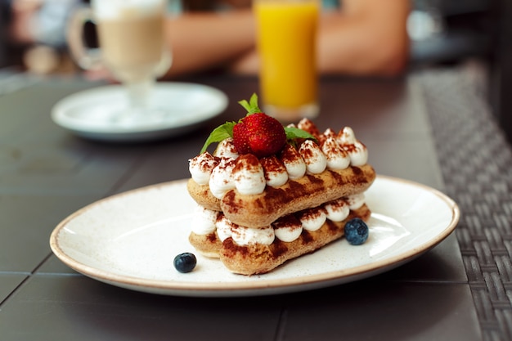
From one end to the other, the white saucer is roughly 175mm.
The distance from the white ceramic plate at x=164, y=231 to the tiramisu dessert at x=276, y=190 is 98mm.
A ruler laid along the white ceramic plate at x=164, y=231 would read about 240mm.
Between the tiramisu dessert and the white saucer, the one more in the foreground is the tiramisu dessert.
